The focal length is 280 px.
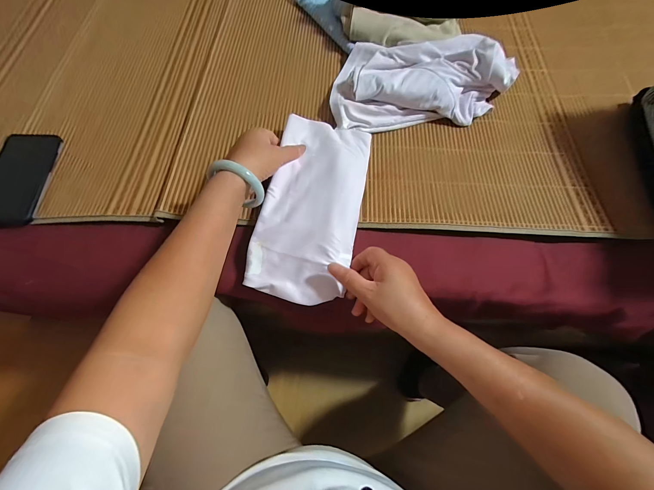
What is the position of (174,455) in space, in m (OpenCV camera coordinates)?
(-0.188, 0.261, 0.349)

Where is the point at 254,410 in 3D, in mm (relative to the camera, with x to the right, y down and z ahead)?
(-105, 239, 407)

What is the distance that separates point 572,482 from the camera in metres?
0.24

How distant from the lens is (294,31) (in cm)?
58.0

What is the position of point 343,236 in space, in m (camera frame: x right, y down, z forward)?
(0.022, -0.012, 0.374)

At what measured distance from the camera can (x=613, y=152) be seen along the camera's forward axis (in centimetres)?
46.8

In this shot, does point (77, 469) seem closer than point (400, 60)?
Yes

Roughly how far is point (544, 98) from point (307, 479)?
707mm

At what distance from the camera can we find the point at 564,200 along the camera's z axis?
0.42 metres

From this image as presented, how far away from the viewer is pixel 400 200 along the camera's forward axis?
0.42 metres

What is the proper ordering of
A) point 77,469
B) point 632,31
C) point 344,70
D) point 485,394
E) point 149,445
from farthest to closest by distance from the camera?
point 632,31, point 344,70, point 485,394, point 149,445, point 77,469

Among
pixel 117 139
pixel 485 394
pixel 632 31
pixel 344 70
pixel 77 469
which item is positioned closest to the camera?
pixel 77 469

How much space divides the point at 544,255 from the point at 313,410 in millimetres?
620

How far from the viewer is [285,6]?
604mm

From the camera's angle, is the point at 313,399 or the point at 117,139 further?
the point at 313,399

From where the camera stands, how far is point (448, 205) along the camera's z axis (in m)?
0.42

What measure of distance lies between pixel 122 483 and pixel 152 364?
86mm

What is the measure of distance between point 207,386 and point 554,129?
2.268ft

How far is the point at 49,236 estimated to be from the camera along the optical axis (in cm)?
41.6

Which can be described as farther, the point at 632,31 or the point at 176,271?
the point at 632,31

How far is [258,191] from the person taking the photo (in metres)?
0.35

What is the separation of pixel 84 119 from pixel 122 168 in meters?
0.14

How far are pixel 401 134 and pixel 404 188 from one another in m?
0.11
